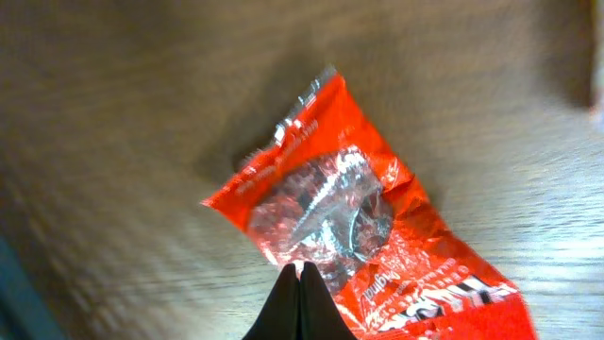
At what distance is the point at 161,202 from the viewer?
0.222 meters

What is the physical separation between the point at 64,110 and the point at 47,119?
0.77 inches

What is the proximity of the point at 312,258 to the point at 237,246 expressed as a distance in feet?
0.244

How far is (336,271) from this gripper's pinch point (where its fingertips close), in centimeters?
7.5

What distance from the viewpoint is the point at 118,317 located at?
0.958ft

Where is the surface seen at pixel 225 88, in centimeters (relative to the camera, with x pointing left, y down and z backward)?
(4.5, -4.8, -17.7)

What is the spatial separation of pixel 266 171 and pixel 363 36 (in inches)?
3.28

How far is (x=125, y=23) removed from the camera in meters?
0.176

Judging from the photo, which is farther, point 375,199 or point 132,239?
point 132,239

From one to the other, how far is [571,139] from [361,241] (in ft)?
0.362

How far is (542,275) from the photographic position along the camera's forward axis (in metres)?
0.172

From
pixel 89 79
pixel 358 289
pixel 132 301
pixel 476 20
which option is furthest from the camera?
pixel 132 301

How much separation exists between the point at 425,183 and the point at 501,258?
0.064 m

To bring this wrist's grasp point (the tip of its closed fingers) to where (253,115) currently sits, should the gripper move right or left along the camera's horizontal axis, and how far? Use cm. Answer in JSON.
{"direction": "left", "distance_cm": 2.8}

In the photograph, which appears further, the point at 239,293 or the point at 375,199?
the point at 239,293

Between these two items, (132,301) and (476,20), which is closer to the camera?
(476,20)

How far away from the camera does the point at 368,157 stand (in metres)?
0.156

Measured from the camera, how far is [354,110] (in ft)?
0.524

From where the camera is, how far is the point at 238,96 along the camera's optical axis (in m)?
0.177

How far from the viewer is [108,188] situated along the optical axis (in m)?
0.230

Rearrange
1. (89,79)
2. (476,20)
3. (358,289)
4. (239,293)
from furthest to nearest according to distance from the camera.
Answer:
1. (239,293)
2. (89,79)
3. (358,289)
4. (476,20)

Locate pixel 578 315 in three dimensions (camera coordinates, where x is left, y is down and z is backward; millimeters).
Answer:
(-160, 84, -176)

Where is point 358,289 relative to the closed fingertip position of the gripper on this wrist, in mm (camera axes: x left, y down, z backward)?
(-30, 30, -68)

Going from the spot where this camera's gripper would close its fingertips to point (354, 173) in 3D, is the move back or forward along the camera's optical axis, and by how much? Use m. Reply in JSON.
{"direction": "forward", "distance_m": 0.059}

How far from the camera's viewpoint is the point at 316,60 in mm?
158

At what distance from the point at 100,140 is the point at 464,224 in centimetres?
24.4

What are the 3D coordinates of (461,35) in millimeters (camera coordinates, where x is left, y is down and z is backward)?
(-72, -62, -139)
